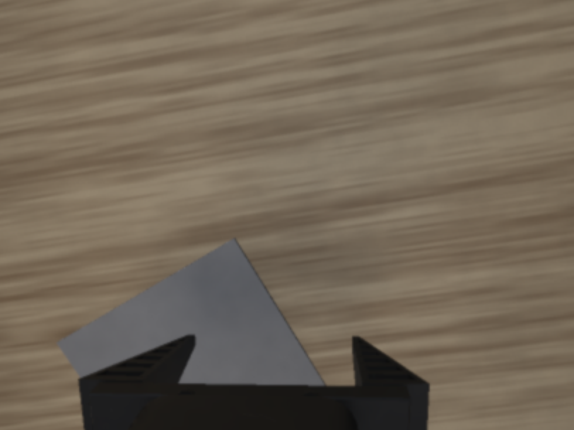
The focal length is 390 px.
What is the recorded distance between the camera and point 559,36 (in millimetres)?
153

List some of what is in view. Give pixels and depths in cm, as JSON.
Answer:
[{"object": "tile", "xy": [218, 320], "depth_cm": 19.0}]

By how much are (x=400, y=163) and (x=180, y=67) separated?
0.107 m

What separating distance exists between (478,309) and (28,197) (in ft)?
0.715

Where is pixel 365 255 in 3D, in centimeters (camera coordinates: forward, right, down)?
(17.8, 3.6, 1.9)

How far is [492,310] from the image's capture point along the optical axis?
6.82 inches

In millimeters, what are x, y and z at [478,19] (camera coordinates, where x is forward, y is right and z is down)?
(156, 80, -82)

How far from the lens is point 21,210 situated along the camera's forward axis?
198 mm

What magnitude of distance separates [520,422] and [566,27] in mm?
178

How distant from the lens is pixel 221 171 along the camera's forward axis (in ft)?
0.594

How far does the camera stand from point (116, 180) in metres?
0.189

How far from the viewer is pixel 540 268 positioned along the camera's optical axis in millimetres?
167

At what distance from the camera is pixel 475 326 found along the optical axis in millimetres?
175

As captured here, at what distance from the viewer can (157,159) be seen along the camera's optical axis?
184 mm
